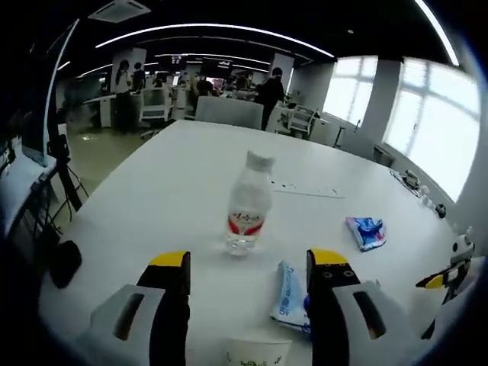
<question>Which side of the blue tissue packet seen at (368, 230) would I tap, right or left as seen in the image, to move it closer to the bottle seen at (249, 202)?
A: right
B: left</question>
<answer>A</answer>
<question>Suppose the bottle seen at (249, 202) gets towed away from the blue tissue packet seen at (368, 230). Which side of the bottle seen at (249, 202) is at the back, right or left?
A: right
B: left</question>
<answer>A</answer>
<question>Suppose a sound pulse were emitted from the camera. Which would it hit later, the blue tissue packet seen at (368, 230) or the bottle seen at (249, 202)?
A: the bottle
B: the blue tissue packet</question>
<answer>B</answer>
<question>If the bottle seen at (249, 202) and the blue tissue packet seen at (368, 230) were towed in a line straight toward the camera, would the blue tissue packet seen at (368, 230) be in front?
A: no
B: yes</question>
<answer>A</answer>
